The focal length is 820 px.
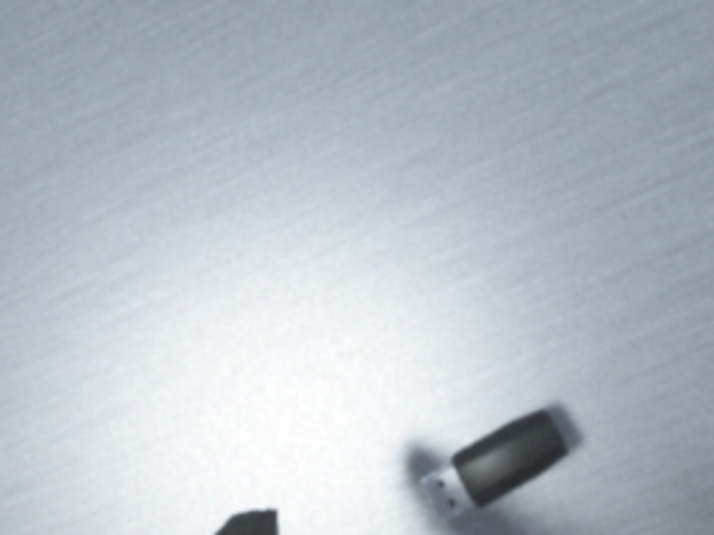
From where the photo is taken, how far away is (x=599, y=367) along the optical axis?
14.0cm

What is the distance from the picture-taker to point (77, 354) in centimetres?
17.0

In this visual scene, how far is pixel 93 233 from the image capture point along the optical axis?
17.1 cm

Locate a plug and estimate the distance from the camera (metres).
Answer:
[496, 465], 0.137 metres

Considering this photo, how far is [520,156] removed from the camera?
147 millimetres

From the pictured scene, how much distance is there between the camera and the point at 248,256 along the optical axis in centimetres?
16.1

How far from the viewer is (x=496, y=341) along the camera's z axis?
14.6 centimetres
